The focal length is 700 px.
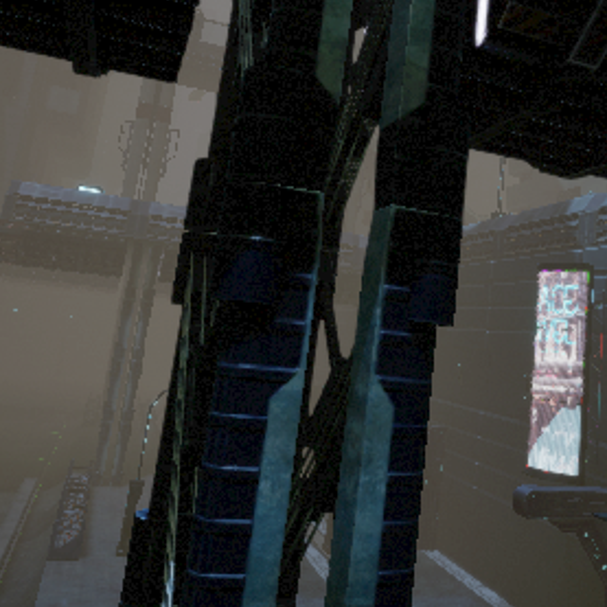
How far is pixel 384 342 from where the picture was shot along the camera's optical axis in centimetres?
396

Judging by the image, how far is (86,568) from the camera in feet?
85.8

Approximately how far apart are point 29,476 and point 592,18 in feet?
134

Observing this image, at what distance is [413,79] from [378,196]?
0.74 m

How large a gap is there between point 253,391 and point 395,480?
0.94 metres

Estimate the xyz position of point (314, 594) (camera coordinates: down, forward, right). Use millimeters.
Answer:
(9198, 24792, 682)

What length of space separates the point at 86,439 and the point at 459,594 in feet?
105

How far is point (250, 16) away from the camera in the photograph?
4.81 m

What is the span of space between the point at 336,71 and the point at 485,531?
85.7ft

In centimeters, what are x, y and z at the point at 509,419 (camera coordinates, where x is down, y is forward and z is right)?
(413, 2587, 777)

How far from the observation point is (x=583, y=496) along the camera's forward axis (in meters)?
18.5

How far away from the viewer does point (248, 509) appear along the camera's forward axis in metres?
3.80

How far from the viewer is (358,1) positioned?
258 inches

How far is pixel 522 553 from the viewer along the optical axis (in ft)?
80.7

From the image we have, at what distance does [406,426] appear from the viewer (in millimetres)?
4007

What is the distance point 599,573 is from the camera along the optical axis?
1886cm

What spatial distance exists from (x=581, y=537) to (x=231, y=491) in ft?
57.7

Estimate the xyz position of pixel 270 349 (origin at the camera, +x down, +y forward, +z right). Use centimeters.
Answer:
(21, 382, -13)
